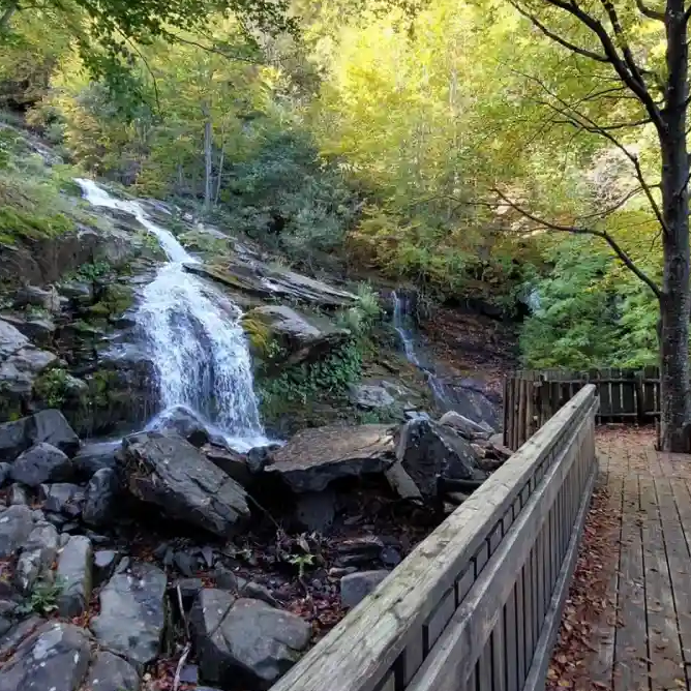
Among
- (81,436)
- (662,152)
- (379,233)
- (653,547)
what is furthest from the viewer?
(379,233)

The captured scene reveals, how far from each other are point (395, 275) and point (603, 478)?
12868mm

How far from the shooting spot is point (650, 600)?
3366mm

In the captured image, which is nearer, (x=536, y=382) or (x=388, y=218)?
(x=536, y=382)

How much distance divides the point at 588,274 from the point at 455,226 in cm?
370

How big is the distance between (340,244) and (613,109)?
10.3 meters

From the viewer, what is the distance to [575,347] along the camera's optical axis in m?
14.5

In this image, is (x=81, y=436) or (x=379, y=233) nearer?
(x=81, y=436)

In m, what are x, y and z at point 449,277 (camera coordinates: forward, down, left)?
(17.09, -2.11, -3.24)

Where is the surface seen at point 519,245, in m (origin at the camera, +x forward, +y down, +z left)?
(16.62, -3.05, -5.33)

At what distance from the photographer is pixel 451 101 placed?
1638 centimetres

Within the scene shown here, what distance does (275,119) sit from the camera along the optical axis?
20.4 meters

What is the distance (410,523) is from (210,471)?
2168 millimetres

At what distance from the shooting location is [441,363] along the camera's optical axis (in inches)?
635

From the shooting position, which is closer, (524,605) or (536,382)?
(524,605)

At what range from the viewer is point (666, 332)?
751 centimetres

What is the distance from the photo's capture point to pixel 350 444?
21.2ft

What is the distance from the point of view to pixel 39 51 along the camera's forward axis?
352 inches

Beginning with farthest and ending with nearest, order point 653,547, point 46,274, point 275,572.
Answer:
point 46,274
point 275,572
point 653,547

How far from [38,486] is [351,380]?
25.1 feet

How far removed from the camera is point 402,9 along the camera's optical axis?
857 centimetres

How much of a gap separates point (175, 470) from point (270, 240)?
1381cm

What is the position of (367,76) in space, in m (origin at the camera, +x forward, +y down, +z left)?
(16.86, -8.27, -0.70)
